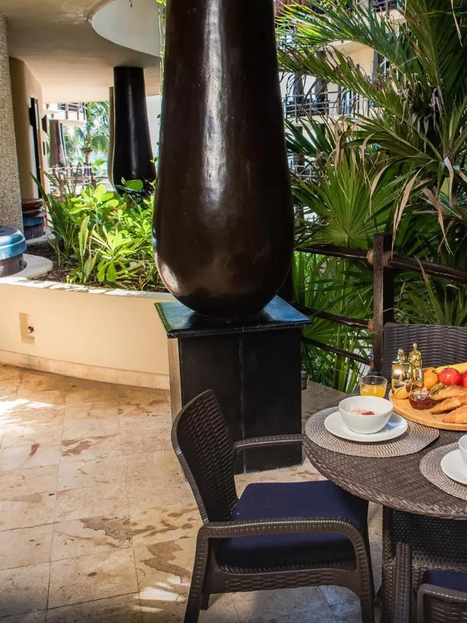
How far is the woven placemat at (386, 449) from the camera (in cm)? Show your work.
Edges: (306, 421), (425, 447)
Actual size ≈ 33.4 cm
Apparent size = sqrt((425 - 306)^2 + (447 - 421)^2) = 122 px
Focal length ≈ 720 px
Depth = focal length * actual size / apparent size = 720 * 33.4 / 122 = 197.1 cm
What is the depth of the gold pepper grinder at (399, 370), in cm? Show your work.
Edges: (400, 348), (400, 388)
Actual size ≈ 12.7 cm
Apparent size = 388 - 348 = 40 px
Depth = focal length * actual size / apparent size = 720 * 12.7 / 40 = 228.6 cm
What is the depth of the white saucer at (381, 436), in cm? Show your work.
Edges: (324, 425), (407, 429)
Actual size ≈ 23.3 cm
Apparent size = sqrt((407 - 324)^2 + (429 - 425)^2) = 83 px
Depth = focal length * actual size / apparent size = 720 * 23.3 / 83 = 202.1 cm
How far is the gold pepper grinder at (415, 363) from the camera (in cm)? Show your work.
Edges: (413, 343), (416, 388)
Actual size ≈ 14.0 cm
Apparent size = sqrt((416 - 413)^2 + (388 - 343)^2) = 45 px
Depth = focal length * actual size / apparent size = 720 * 14.0 / 45 = 224.0 cm
